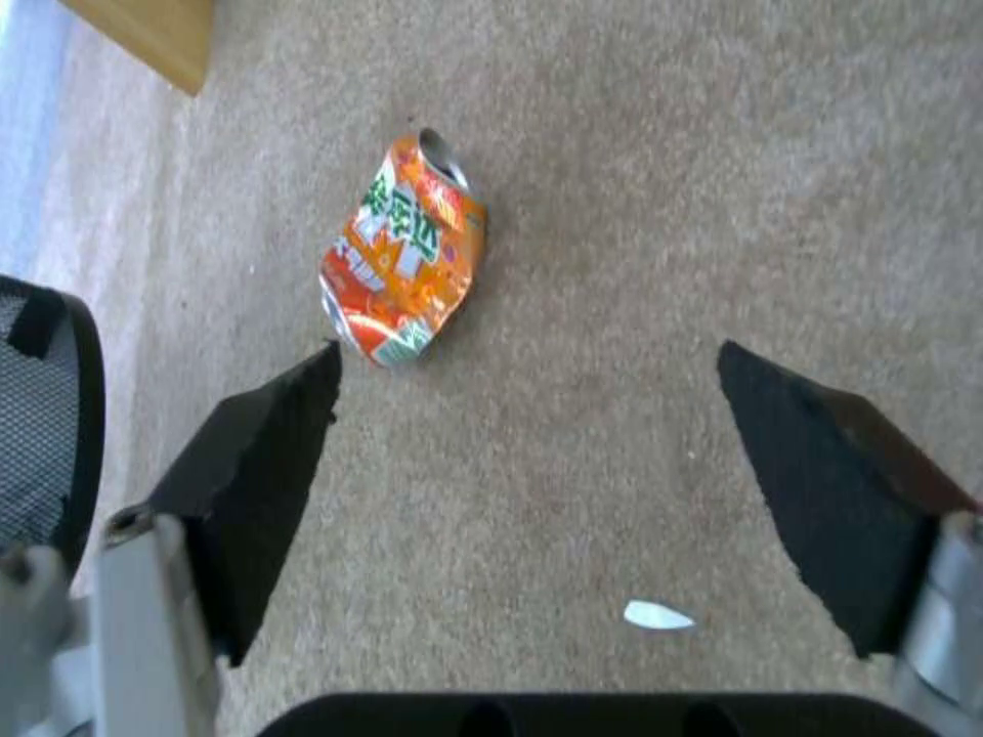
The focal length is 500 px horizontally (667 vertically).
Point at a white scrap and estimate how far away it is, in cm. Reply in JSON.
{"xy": [659, 616], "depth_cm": 21.9}
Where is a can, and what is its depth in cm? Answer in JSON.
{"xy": [401, 263], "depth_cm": 30.3}
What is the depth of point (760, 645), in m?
0.197
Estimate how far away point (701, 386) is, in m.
0.227
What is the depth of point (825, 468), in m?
0.088
